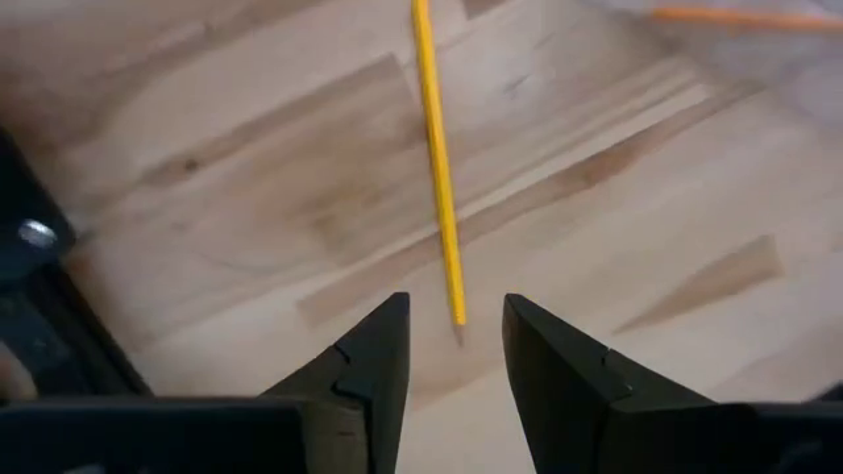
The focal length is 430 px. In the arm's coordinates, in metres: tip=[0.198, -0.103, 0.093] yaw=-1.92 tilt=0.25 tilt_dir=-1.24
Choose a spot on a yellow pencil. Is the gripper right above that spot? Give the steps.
Yellow pencil: at (428, 78)
Going straight down, the gripper lands at: (402, 235)
Gap right in the image ≈ 0.014 m
Gap up in the image ≈ 0.078 m
Image right, in the arm's axes = (cos(yaw), sin(yaw)) = (cos(-1.92), sin(-1.92)) = (-0.342, -0.940)
Image up, in the arm's axes = (-sin(yaw), cos(yaw)) = (0.940, -0.342)
Move = gap right · image right + gap up · image up = 0.014 · (-0.342, -0.940) + 0.078 · (0.940, -0.342) = (0.069, -0.040) m
Target = tip + move = (0.198, -0.103) + (0.069, -0.040) = (0.267, -0.143) m
Length of the move = √(0.069² + (-0.040)²) = 0.080 m
Lined up (within 0.02 m)? 0.080 ≥ 0.02, so no
